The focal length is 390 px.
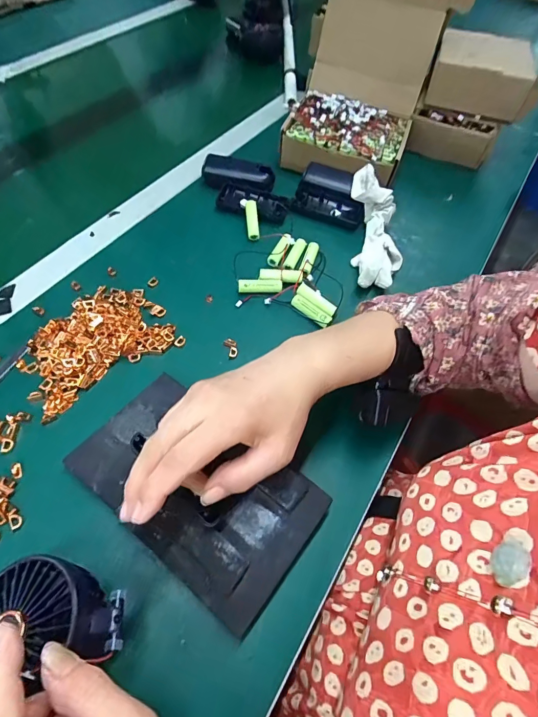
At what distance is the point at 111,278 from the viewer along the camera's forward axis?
44.6 cm

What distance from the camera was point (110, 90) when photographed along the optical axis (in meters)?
1.51

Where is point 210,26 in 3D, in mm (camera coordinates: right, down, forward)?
(-156, -886, 1061)

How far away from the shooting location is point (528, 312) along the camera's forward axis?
11.51 inches

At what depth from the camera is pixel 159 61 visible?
1.30 metres

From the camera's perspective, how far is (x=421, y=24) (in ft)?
1.94

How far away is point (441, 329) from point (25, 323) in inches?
16.04

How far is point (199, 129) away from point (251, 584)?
64.84 inches

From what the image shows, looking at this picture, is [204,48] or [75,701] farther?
[204,48]

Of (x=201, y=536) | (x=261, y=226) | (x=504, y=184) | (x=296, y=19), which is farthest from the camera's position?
(x=296, y=19)

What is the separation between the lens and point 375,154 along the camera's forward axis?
53.3 centimetres

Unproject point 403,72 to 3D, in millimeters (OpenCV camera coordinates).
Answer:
(258, -550, 772)

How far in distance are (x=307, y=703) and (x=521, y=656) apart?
0.20 m

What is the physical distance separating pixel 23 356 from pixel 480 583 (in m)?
0.41

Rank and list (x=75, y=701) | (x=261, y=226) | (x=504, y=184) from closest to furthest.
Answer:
1. (x=75, y=701)
2. (x=261, y=226)
3. (x=504, y=184)

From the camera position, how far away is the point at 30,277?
435 mm

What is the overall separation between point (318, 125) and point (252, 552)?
0.54 meters

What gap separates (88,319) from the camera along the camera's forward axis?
39.5 cm

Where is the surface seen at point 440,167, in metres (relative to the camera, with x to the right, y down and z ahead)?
(0.257, -0.285, 0.600)

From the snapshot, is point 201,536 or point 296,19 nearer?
point 201,536

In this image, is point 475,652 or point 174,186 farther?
point 174,186

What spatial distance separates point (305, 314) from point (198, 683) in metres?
0.34

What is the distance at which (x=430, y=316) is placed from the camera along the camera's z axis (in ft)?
1.11
